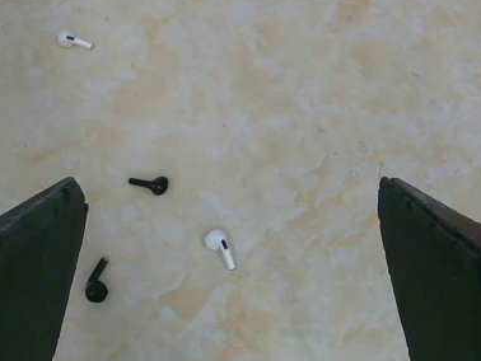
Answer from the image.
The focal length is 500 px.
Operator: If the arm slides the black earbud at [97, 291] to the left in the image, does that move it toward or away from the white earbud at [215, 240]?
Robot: Away from.
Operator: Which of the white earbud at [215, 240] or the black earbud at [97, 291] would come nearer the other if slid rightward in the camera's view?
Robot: The black earbud.
